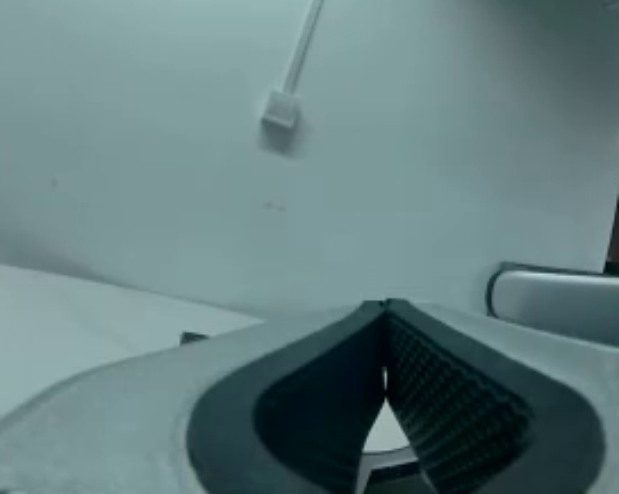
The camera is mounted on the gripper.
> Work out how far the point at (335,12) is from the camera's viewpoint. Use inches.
34.1 in
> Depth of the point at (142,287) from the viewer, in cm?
96.7 cm
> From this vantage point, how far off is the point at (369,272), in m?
1.138 m
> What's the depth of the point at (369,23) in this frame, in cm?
90.0 cm
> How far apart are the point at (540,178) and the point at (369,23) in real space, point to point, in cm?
102.3 cm
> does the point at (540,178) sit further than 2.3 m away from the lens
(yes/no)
no
